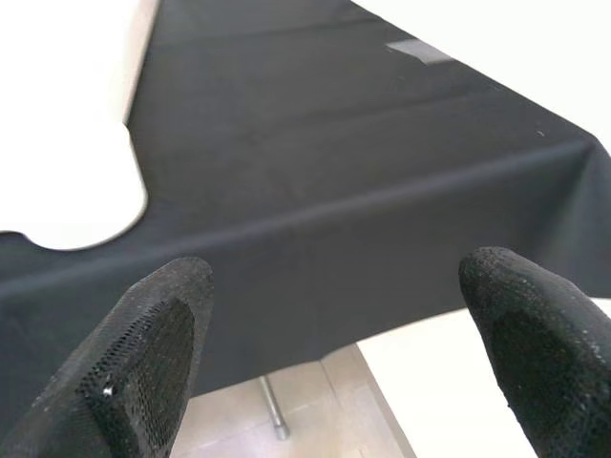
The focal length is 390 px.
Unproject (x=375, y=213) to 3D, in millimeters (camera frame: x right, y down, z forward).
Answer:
(41, -7, 234)

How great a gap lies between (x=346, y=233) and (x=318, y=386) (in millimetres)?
746

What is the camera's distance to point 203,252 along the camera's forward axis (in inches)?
8.19

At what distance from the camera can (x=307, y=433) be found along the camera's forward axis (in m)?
0.82

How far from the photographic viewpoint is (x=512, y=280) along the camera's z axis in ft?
0.26

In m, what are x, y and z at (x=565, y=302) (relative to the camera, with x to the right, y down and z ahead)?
(0.045, 0.014, 0.067)

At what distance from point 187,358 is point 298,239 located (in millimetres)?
151

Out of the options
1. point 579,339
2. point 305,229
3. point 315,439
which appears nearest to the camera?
point 579,339

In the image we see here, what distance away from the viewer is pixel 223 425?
32.70 inches

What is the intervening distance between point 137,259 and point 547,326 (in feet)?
0.59

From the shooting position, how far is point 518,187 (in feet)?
0.84

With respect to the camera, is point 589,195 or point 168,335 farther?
point 589,195

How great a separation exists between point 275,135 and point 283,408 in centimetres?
75.2

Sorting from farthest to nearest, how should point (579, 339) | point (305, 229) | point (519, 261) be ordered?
point (305, 229), point (519, 261), point (579, 339)

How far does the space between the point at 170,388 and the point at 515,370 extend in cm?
6.5

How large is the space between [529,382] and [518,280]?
0.02 metres

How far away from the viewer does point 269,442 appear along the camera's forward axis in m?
0.81

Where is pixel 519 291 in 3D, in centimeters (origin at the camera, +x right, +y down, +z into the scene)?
(4.1, 1.3, 7.5)

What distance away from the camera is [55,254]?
190 millimetres

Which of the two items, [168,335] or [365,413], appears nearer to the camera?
[168,335]

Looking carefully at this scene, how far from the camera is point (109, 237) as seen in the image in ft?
0.64

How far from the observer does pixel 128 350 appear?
0.06m

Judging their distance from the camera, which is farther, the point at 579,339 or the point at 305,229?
the point at 305,229
